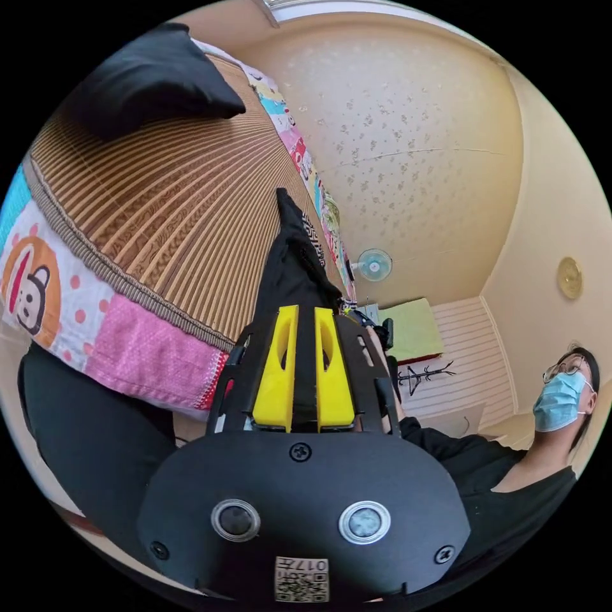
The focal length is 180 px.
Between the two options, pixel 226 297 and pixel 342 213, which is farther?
pixel 342 213

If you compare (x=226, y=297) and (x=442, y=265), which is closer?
(x=226, y=297)

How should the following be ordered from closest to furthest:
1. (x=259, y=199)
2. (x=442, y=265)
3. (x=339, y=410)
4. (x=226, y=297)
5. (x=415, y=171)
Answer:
(x=339, y=410)
(x=226, y=297)
(x=259, y=199)
(x=415, y=171)
(x=442, y=265)

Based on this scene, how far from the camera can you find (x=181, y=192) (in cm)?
15.6

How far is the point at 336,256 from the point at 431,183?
1.34 meters

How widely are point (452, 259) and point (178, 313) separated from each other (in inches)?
119.26

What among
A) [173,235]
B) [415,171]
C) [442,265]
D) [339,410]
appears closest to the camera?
[339,410]

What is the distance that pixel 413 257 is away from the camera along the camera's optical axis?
6.971 feet

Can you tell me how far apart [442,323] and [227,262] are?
3.59 m

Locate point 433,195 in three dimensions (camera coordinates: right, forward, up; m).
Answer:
(1.326, 1.386, 1.256)

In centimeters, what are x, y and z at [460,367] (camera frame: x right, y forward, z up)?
(253.6, 229.4, -89.3)

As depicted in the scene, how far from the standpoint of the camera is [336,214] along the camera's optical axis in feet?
4.92

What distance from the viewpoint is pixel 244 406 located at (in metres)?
0.06

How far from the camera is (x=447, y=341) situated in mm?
2577

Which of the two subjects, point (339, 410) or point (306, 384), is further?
point (306, 384)

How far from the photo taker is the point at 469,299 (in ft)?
8.80

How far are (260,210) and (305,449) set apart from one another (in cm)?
41.8

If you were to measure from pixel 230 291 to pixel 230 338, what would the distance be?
6.4cm

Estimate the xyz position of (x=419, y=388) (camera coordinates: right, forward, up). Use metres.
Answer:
(1.776, 2.440, -1.199)

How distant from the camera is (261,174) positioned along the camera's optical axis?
38.1cm

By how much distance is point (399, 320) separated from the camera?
108.87 inches

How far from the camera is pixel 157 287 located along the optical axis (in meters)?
0.13

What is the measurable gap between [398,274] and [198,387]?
2730 millimetres
